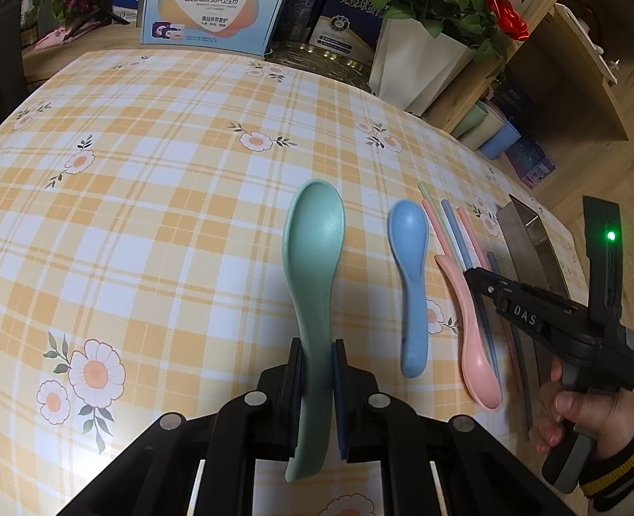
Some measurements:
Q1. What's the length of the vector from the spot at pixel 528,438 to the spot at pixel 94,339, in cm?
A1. roughly 39.0 centimeters

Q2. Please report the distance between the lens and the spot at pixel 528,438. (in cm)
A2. roughly 18.3 centimeters

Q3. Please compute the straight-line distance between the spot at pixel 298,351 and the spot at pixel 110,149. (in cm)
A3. roughly 23.3 centimeters

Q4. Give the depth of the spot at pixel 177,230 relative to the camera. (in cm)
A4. roughly 17.1 centimeters

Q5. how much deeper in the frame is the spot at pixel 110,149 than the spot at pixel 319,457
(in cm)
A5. roughly 8.3 centimeters

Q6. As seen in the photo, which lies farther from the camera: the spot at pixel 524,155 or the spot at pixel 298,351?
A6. the spot at pixel 524,155

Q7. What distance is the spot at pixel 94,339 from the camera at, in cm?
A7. roughly 11.8 centimeters

